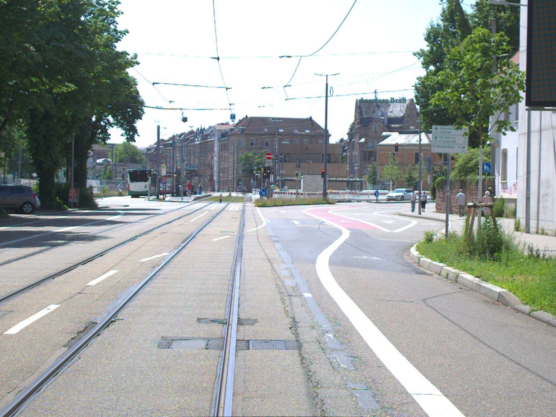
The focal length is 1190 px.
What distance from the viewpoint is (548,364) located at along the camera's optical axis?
445 inches

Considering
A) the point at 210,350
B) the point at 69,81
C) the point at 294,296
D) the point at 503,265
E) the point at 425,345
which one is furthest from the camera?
the point at 69,81

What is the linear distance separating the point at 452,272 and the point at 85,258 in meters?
7.53

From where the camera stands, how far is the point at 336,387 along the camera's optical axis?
9308 millimetres

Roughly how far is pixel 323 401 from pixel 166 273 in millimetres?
12654

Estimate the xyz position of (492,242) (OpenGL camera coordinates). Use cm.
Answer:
(447, -69, -2480)

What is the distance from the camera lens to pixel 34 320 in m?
13.6

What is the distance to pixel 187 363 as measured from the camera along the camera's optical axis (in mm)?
10509

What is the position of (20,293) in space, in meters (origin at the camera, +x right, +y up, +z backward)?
(-3.68, -1.20, -16.96)

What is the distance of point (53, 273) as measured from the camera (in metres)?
20.3

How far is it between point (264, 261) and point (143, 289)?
275 inches

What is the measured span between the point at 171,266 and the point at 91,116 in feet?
190

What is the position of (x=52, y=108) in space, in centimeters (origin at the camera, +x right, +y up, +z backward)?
(-1200, 530, -6332)

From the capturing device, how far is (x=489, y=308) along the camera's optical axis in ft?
54.4

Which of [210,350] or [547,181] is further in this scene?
[547,181]

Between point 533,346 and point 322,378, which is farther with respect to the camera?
point 533,346

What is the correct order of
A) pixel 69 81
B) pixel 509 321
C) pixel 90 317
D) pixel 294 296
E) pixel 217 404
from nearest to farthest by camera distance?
pixel 217 404, pixel 90 317, pixel 509 321, pixel 294 296, pixel 69 81

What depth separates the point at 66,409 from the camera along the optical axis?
27.1 ft

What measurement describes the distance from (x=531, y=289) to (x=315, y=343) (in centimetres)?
616

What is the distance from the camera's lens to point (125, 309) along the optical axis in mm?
15029

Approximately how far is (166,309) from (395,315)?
9.49 feet

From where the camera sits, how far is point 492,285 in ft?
63.2

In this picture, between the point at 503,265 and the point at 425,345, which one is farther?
the point at 503,265
